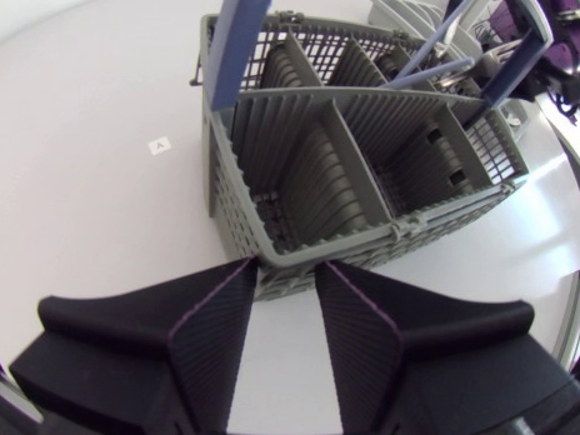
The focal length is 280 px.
closest to cam between pixel (x=161, y=165) and pixel (x=399, y=186)?
Answer:
pixel (x=161, y=165)
Quick sanity check: pixel (x=89, y=288) more than 300 mm out from the camera? True or false?
Answer:
false
Find the distance between pixel (x=435, y=129) and pixel (x=151, y=161).
Answer:
approximately 237 mm
Along the viewing direction, how far away is pixel (x=151, y=161)?
Answer:
approximately 214 mm
